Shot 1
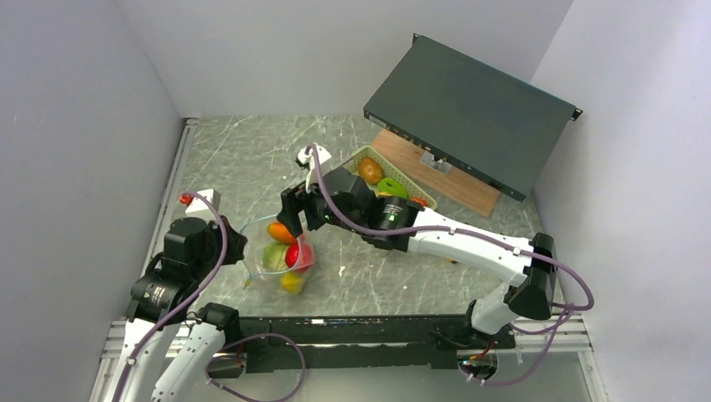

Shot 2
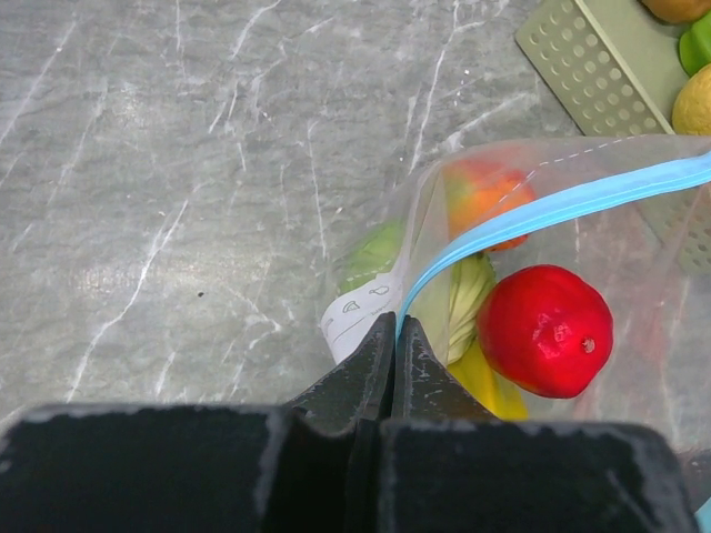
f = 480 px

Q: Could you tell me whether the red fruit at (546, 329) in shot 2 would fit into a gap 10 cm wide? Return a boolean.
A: True
